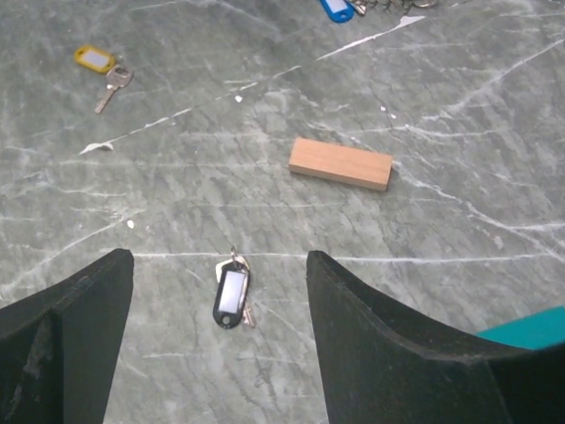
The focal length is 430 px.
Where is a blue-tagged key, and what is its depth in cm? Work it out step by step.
Position in the image: (338, 7)
Edges: (319, 0), (352, 17)
Apparent span = √((352 - 319)² + (17 - 0)²) = 37 px
True span ≈ 3.5 cm
Distance = focal length · true span / apparent span = 430 · 3.5 / 37 = 40.7 cm
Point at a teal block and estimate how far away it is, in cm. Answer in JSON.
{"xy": [540, 330], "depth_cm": 26.7}
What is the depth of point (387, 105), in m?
0.351
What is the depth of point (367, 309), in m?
0.092
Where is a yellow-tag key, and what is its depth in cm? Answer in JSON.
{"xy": [94, 59], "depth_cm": 42.2}
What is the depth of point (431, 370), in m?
0.056
